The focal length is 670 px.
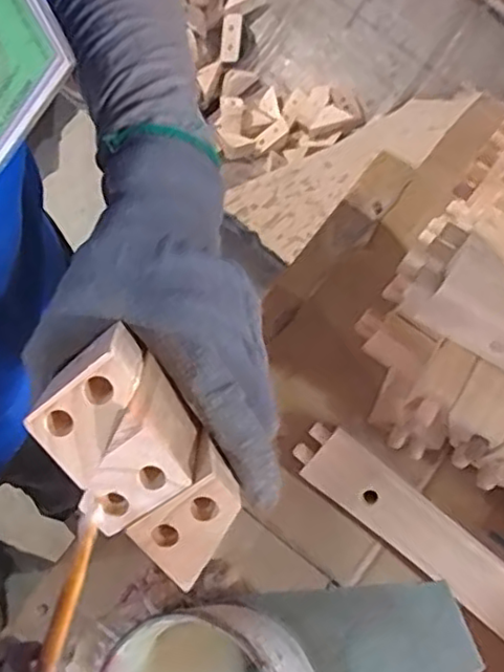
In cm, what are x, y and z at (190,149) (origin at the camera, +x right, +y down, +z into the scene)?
(-2.9, -8.3, 30.8)

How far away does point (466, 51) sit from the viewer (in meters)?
1.224

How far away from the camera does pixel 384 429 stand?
0.492 m

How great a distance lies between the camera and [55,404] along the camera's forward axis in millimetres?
219

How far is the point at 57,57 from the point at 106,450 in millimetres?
144

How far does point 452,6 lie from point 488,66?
4.66 inches

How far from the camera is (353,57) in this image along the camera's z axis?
4.441 ft

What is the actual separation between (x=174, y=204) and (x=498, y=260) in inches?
7.65

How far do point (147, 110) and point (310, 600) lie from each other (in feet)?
0.742

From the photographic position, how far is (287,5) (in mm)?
1371

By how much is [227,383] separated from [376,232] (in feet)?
1.089

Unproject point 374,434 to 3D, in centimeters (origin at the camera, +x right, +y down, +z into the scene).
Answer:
(8.7, 7.3, 50.1)

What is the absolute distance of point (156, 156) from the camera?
0.298 m

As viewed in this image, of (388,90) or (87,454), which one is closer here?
(87,454)

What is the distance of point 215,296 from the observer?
28.2 cm

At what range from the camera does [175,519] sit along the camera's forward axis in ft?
0.763

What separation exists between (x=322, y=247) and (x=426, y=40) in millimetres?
870

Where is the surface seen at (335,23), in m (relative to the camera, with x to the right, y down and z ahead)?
(0.148, -0.584, 1.350)

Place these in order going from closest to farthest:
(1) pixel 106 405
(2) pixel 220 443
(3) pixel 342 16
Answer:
(1) pixel 106 405 < (2) pixel 220 443 < (3) pixel 342 16

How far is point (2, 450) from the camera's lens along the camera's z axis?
377 millimetres

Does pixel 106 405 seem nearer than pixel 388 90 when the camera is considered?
Yes

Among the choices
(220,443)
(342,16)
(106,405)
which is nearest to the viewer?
(106,405)
